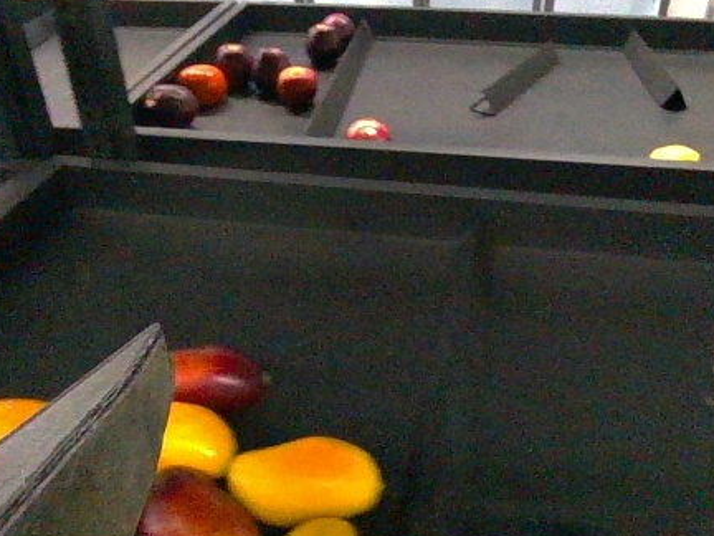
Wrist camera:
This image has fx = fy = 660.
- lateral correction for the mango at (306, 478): Left
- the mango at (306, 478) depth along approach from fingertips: 24.5 cm
